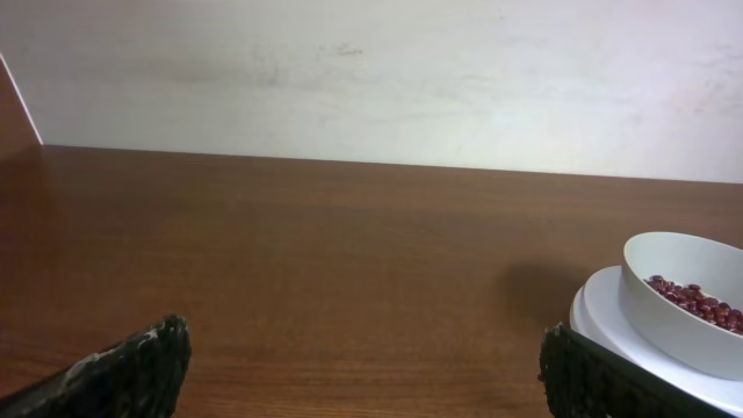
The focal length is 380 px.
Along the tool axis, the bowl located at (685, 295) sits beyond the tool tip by 16.9 cm.
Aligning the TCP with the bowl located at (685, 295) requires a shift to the right.
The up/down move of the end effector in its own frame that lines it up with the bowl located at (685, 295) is 12.1 cm down.
